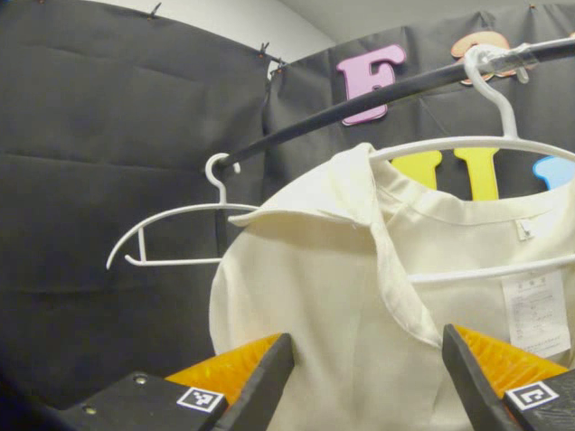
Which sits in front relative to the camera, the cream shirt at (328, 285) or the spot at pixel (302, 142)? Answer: cream shirt at (328, 285)
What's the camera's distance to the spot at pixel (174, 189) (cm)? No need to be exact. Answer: 81
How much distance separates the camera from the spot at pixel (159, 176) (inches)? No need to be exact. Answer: 31
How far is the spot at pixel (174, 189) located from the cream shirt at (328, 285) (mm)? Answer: 768
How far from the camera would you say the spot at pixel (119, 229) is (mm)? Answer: 690
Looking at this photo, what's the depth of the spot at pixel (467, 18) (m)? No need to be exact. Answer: 0.57
